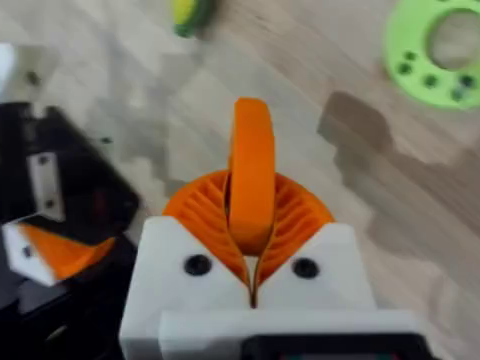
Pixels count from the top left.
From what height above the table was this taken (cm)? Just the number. 31.1
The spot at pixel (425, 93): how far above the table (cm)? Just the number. 2.0
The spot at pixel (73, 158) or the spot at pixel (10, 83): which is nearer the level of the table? spot at pixel (73, 158)
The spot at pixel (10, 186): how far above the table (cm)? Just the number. 16.9
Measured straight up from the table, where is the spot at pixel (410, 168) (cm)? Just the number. 0.0
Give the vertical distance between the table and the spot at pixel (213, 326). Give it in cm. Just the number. 24.8
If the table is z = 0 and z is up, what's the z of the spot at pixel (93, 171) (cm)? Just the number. 1.8
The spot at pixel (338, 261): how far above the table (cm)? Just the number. 20.3
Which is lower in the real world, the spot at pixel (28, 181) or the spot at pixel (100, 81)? spot at pixel (100, 81)
